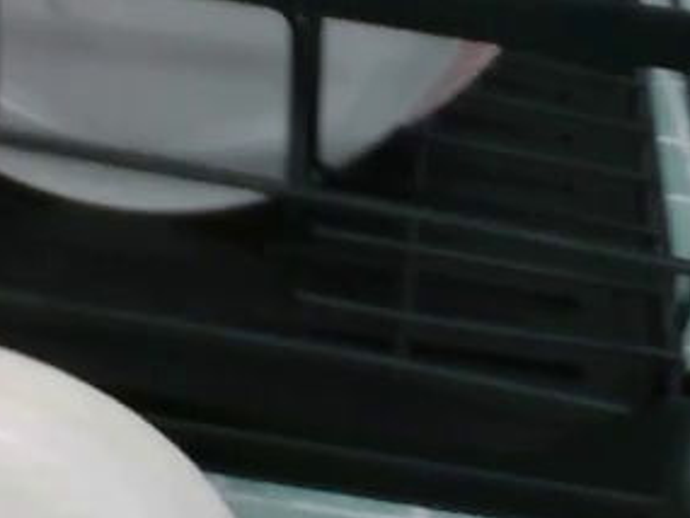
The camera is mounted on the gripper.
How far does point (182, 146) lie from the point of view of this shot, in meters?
0.408 meters
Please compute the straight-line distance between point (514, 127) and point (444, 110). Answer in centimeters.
2.2 centimeters
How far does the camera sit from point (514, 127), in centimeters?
45.1 centimeters
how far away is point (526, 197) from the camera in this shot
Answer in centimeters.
42.4 centimeters
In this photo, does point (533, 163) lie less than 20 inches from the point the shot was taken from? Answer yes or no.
yes
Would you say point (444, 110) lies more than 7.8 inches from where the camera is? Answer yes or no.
yes
